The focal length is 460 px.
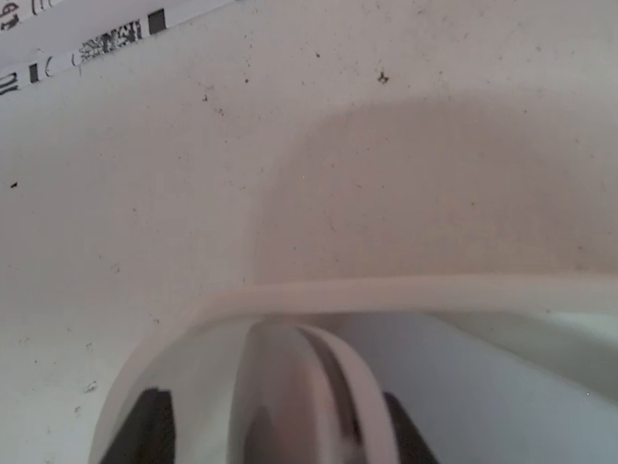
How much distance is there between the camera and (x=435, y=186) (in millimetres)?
151

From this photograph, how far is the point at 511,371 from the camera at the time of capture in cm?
12.5

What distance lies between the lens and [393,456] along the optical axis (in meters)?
0.08

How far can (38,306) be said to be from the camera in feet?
0.70

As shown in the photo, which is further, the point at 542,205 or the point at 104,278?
the point at 104,278

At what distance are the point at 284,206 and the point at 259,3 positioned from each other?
75 millimetres

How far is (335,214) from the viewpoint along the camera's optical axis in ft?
0.54

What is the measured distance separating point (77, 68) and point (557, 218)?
7.97 inches

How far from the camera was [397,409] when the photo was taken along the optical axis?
0.10 metres

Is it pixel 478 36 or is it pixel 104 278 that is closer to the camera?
pixel 478 36

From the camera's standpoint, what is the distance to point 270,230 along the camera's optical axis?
0.563ft

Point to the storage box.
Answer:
(479, 284)

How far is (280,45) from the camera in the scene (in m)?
0.17

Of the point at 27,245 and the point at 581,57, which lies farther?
the point at 27,245

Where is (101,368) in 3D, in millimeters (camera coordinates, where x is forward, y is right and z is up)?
(201, -88, -52)

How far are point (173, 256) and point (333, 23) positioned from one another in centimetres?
10.6

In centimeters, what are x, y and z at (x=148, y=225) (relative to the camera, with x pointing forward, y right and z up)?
(19.1, -6.7, 0.4)

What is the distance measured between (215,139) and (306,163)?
40 mm

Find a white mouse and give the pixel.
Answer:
[302,396]
